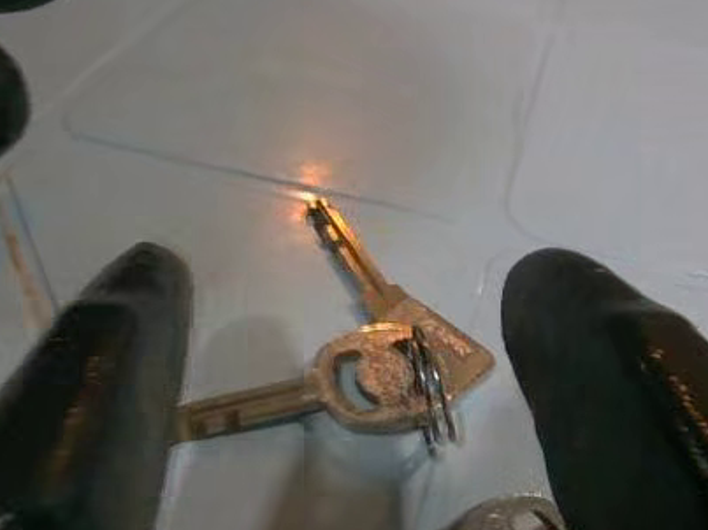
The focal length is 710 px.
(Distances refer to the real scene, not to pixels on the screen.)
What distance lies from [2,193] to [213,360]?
0.197ft

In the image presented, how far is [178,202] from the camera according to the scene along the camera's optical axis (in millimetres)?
149

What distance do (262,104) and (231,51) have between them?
0.085 feet

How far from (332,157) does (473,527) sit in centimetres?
9.0

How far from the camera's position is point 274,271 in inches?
5.49

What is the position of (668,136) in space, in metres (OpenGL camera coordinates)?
(0.084, 0.035, -0.196)

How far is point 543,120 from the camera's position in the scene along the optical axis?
0.630 ft

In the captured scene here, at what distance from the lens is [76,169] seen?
150mm

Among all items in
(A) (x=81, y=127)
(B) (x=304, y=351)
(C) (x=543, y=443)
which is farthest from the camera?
(A) (x=81, y=127)

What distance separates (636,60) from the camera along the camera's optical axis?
22.4 cm

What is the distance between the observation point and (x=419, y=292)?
141 mm

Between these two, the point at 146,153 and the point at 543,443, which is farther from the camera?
the point at 146,153

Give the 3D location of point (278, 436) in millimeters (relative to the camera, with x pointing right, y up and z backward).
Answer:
(-12, -27, -116)

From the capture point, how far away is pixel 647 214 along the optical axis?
0.17 m

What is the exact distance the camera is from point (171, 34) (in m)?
0.19

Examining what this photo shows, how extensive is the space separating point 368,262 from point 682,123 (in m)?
0.11

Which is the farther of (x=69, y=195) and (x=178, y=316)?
(x=69, y=195)

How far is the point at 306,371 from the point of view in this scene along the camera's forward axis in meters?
0.12

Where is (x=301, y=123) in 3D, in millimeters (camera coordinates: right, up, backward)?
(-13, 35, -175)

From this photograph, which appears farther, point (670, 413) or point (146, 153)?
point (146, 153)

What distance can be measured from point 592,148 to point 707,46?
0.09 metres

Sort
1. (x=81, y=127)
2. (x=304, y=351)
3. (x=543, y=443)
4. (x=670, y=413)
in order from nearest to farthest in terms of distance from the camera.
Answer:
(x=670, y=413), (x=543, y=443), (x=304, y=351), (x=81, y=127)

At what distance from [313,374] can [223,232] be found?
3.9 cm
